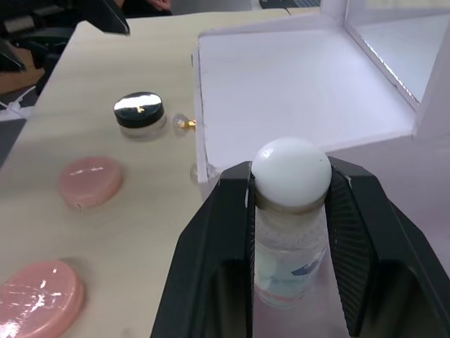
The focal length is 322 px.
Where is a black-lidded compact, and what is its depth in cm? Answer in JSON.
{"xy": [140, 113], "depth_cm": 34.8}
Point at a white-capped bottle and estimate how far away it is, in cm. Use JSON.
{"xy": [292, 175], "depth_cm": 8.4}
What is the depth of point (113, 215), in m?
0.282
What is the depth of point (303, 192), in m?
0.084
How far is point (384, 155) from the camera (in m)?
0.172
